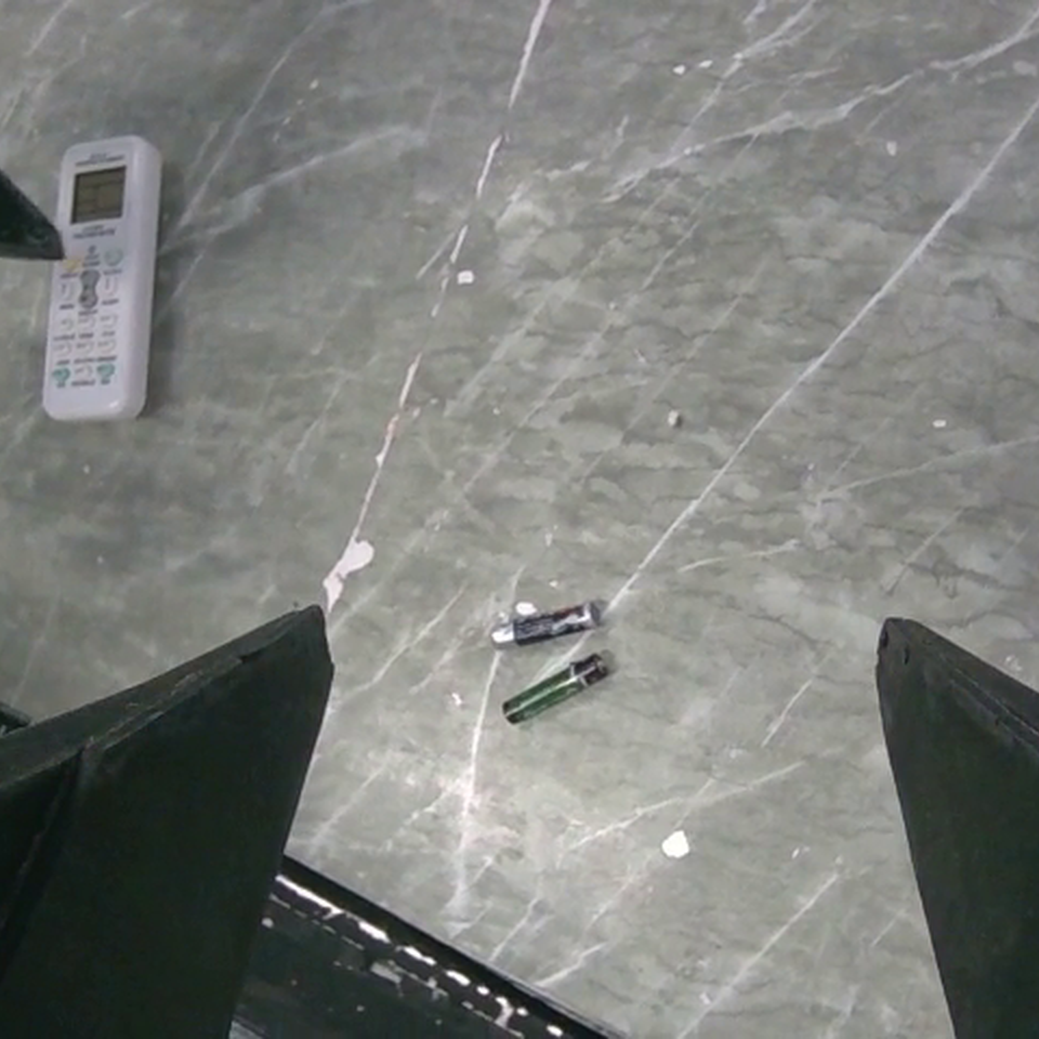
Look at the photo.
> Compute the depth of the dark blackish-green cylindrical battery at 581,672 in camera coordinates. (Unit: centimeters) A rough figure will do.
Roughly 36 cm.
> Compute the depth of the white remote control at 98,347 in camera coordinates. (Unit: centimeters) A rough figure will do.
Roughly 42 cm.
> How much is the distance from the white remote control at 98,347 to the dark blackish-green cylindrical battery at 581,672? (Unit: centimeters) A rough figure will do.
Just about 27 cm.
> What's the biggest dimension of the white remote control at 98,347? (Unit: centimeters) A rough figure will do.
Best guess, 13 cm.
